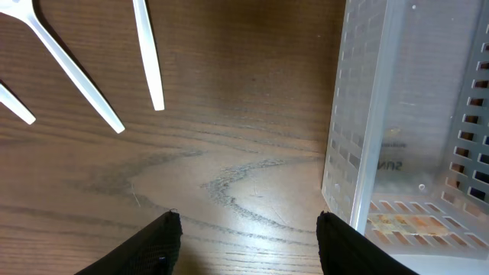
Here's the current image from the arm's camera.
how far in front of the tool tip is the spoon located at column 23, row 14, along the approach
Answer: around 5.2 inches
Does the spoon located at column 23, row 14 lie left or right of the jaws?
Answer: left
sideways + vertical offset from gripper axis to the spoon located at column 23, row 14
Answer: left by 6.4 inches / up by 2.9 inches
